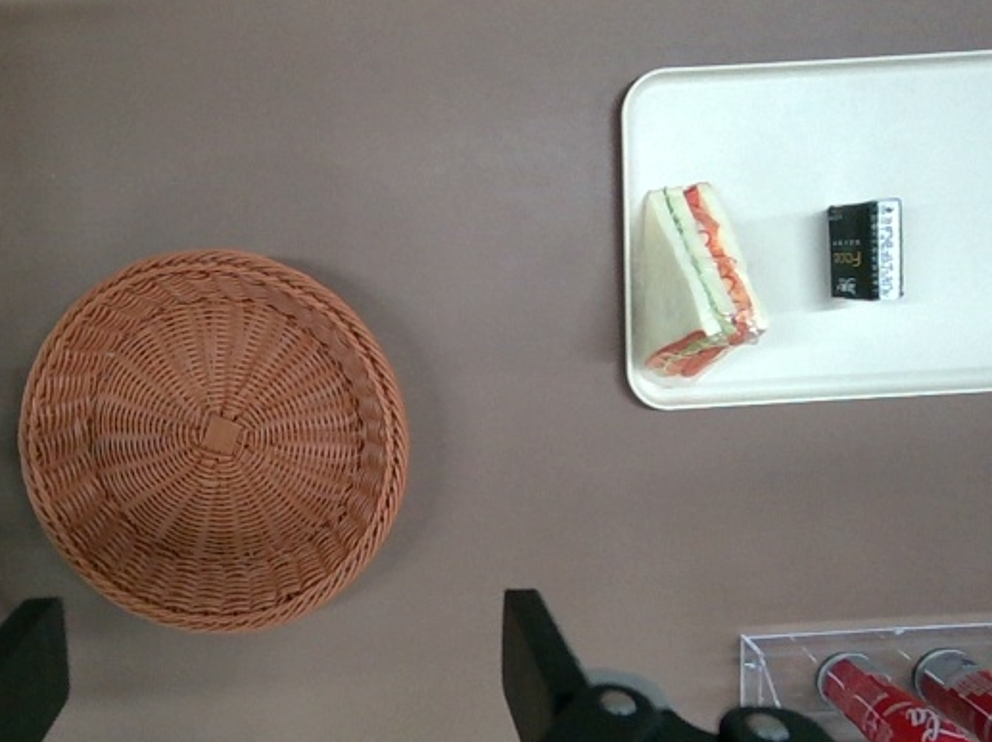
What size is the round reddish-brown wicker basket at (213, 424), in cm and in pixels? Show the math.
True span ≈ 29.0 cm
Opposite edges: (20, 440), (407, 440)
Span in the image = 407 − 20 = 387 px
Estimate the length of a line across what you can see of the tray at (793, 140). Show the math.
True span ≈ 26.9 cm
Opposite edges: (802, 61), (821, 400)
Span in the image = √((821 − 802)² + (400 − 61)²) = 340 px
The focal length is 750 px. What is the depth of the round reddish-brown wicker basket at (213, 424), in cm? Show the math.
Distance = focal length × true span ÷ span in the image = 750 × 29.0 ÷ 387 = 56.2 cm
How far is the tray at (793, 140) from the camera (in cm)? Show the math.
Distance = focal length × true span ÷ span in the image = 750 × 26.9 ÷ 340 = 59.3 cm
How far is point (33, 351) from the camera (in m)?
0.60
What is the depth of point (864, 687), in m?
0.59
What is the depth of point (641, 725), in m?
0.10
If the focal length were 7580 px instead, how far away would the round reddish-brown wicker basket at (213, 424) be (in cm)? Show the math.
Distance = focal length × true span ÷ span in the image = 7580 × 29.0 ÷ 387 = 568.0 cm
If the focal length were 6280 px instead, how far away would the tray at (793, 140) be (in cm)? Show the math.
Distance = focal length × true span ÷ span in the image = 6280 × 26.9 ÷ 340 = 496.9 cm
